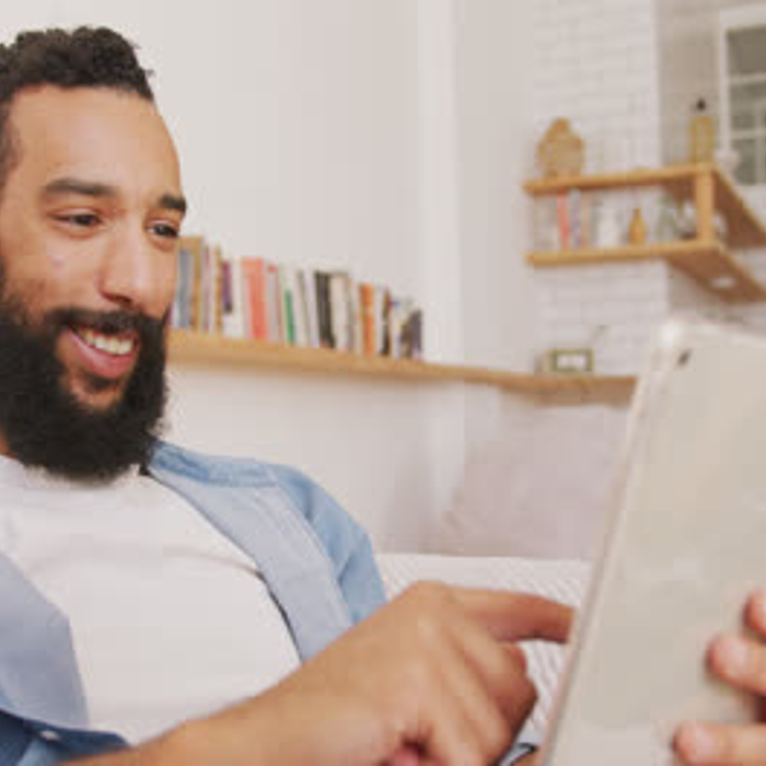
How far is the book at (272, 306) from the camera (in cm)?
281.4
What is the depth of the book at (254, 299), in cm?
274.4
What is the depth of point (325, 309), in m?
3.06
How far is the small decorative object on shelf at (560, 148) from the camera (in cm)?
533.6
